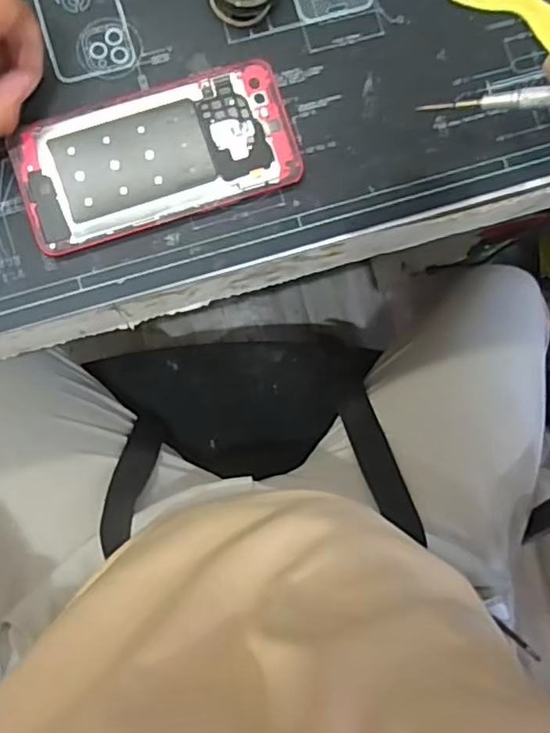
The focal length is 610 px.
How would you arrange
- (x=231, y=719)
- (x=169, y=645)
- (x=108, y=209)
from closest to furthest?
(x=231, y=719), (x=169, y=645), (x=108, y=209)

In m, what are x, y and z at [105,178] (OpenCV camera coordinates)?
(-0.094, -0.104, 0.328)

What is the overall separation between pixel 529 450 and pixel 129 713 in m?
0.437

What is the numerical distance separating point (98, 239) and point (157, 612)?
19.6 cm

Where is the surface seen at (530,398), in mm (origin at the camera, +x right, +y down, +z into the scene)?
(242, 28, 599)

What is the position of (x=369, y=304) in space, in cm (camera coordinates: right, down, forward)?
(17.4, -11.9, 115.3)

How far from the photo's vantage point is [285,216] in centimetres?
35.1

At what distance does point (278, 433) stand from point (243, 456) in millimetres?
42

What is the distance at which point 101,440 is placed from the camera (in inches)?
20.69

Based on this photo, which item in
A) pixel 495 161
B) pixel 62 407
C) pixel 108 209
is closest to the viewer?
pixel 108 209

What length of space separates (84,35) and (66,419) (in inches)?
12.08

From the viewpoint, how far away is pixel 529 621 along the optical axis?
0.669 metres

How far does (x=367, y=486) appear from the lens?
503 mm

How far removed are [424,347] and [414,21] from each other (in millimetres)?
297

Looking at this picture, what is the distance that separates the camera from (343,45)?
1.165ft

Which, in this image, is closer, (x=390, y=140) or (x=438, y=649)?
(x=438, y=649)

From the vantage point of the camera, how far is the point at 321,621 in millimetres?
301

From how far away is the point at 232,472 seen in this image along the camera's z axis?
61.0 centimetres

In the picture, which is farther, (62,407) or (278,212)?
(62,407)

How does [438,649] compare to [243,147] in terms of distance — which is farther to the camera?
[243,147]

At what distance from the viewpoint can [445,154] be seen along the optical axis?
36.3 cm

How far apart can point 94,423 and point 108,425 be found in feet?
0.046

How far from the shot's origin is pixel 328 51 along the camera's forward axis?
354mm
